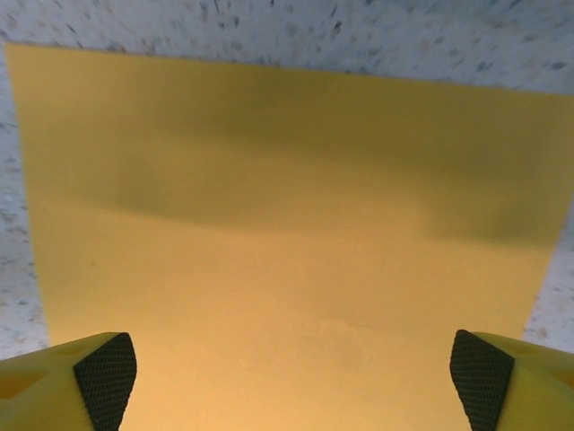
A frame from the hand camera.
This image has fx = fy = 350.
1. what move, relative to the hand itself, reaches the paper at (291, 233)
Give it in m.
0.000 metres left, then 0.012 metres up, then 0.042 metres forward
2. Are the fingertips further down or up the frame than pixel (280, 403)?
up
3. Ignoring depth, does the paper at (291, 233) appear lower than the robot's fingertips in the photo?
no
